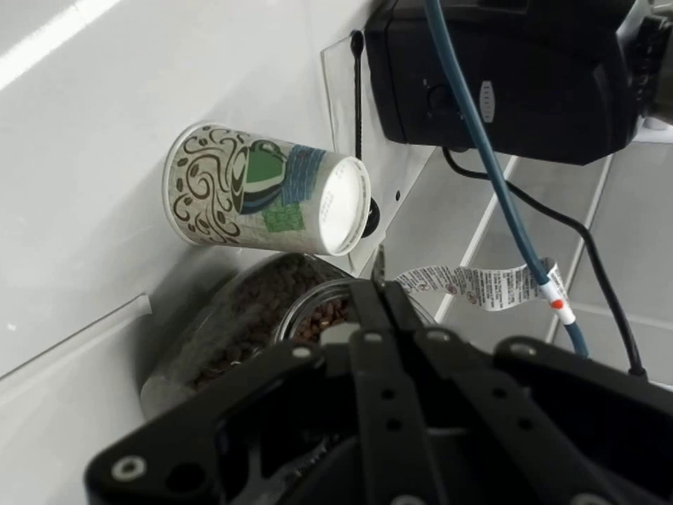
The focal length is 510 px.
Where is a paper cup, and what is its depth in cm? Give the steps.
Position in the image: (261, 191)
Opposite edges: (163, 180), (369, 197)
Size in the image = sqrt((369 - 163)^2 + (197 - 180)^2) = 207 px
Physical size ≈ 13.6 cm
Depth = focal length * physical size / size in the image = 510 * 13.6 / 207 = 33.5 cm
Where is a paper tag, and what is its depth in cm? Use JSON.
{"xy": [494, 290], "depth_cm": 41.2}
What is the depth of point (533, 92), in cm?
44.5
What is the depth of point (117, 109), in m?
0.298
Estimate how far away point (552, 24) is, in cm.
41.0
